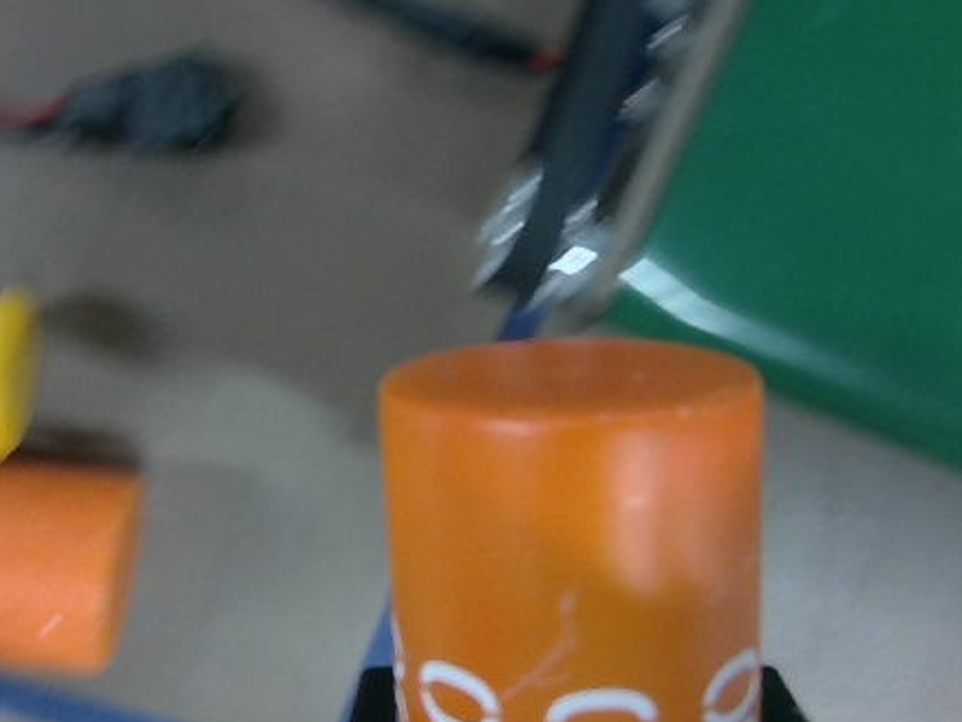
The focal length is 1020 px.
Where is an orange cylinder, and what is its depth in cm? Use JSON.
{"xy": [572, 480], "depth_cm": 10.6}
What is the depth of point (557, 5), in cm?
26.9
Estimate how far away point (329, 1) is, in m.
0.26
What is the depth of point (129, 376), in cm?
26.7
